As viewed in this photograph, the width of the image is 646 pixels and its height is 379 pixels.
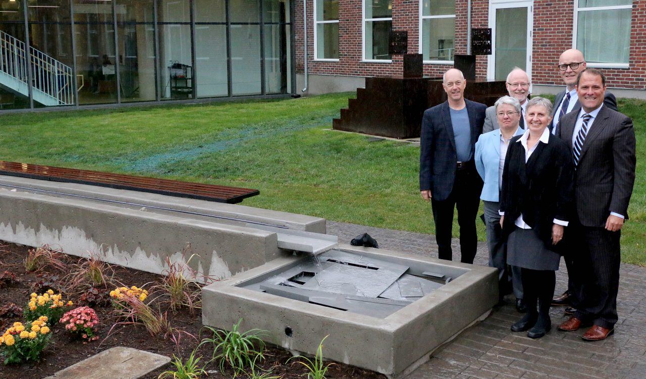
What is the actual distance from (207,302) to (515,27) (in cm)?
1538

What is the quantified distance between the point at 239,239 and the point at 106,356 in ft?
5.03

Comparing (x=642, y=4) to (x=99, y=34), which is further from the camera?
(x=99, y=34)

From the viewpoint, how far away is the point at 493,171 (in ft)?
18.1

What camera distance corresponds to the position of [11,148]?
15.3 meters

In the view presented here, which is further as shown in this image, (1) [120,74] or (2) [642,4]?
(1) [120,74]

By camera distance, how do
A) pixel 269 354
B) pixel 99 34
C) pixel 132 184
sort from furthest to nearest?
pixel 99 34, pixel 132 184, pixel 269 354

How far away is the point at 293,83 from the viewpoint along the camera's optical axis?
2622 cm

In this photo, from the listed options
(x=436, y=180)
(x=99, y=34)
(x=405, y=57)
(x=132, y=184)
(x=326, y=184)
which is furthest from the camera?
(x=99, y=34)

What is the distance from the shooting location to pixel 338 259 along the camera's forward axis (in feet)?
19.7

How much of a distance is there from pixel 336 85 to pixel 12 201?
58.1 feet

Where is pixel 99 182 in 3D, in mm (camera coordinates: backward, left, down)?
(-7980, 2523, -82)

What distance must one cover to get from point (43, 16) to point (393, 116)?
13034 mm

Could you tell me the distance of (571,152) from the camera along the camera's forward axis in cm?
507

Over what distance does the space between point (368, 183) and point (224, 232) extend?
216 inches

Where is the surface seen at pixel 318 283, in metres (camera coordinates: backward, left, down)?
(-5.47, 0.04, 0.73)

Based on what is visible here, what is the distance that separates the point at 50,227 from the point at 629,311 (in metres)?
5.43

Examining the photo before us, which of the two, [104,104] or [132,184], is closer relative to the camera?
[132,184]

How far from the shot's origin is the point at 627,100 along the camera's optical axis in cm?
1512

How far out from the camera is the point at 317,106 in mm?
19578

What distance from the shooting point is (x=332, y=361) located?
180 inches

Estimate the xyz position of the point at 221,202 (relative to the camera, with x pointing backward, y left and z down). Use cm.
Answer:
(-708, 101, 13)

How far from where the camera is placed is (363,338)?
441 centimetres
